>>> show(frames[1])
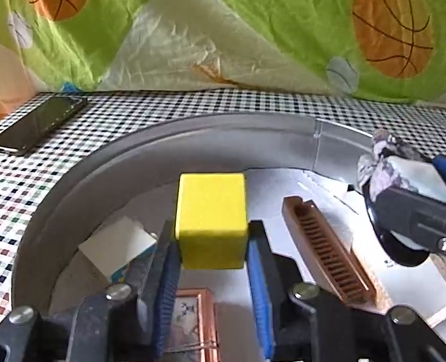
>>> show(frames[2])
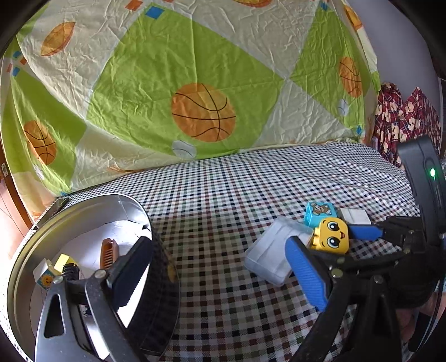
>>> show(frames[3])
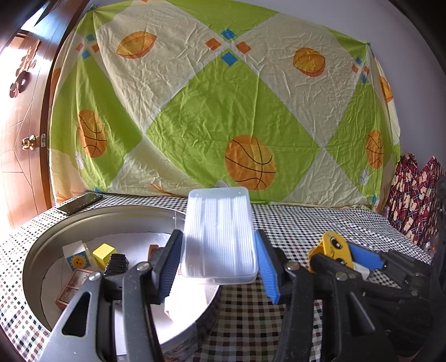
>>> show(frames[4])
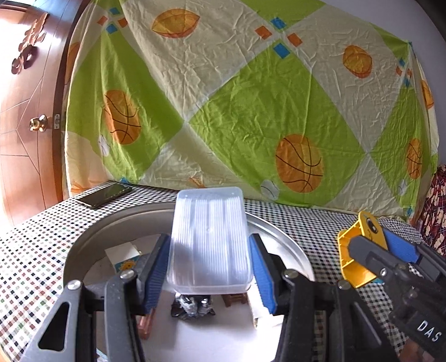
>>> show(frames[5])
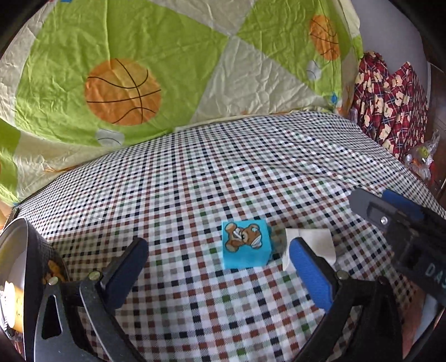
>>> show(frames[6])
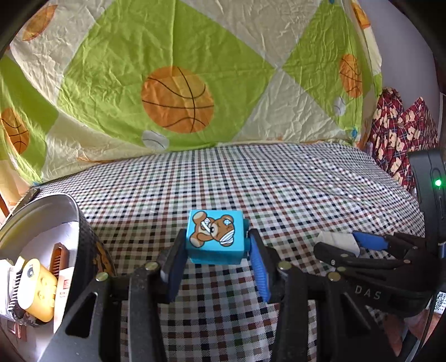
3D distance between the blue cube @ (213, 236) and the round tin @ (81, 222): 124 millimeters.
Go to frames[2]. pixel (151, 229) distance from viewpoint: 143 millimeters.
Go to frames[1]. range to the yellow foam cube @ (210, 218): 110 millimeters.
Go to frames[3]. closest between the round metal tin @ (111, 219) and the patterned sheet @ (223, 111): The round metal tin.
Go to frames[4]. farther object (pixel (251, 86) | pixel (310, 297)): Pixel (251, 86).
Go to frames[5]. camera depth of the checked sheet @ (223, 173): 244 millimeters.
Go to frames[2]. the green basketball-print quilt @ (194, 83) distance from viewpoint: 337 millimeters.
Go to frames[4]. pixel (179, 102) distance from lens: 454 millimeters.
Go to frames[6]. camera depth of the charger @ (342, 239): 152 millimeters.
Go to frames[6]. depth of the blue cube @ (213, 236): 108 millimeters.
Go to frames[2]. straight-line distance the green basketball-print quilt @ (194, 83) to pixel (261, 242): 360 millimeters.
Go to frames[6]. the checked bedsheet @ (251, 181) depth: 294 millimeters.
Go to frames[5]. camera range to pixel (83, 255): 152 millimeters.
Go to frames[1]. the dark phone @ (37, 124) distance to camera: 371 millimeters.
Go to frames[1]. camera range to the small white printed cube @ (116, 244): 179 millimeters.
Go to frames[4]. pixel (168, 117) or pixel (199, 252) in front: Pixel (199, 252).
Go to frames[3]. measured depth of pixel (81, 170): 457 millimeters.
